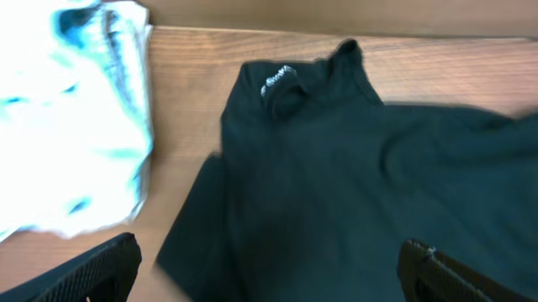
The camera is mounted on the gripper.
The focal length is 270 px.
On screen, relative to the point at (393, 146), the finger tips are lower.
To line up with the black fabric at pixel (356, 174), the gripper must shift right.
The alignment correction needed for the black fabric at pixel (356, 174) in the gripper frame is 10 centimeters to the right and 9 centimeters down.
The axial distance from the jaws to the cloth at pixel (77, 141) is 14 centimeters.
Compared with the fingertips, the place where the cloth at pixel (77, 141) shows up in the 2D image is higher.
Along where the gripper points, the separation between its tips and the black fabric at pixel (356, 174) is 20 centimeters.
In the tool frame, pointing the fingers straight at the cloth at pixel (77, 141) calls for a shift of 16 centimeters to the left and 2 centimeters down.
